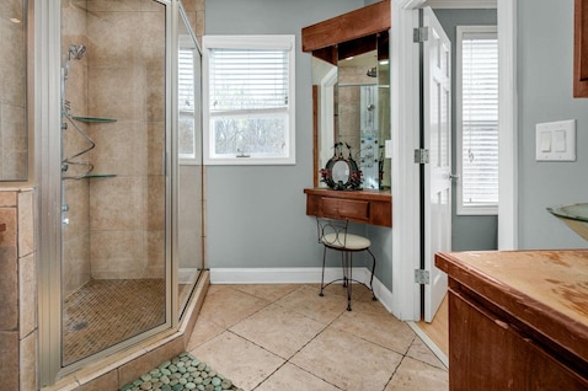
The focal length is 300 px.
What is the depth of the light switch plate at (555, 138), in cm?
97.8
